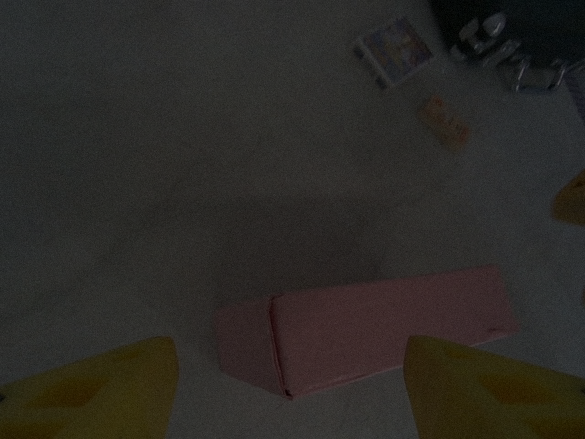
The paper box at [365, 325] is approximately 4.1 centimeters in width.
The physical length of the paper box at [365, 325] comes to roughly 17.9 centimeters.
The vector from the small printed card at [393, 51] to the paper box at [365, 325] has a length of 30.1 centimeters.
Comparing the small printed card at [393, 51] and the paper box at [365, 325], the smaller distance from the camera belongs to the paper box.
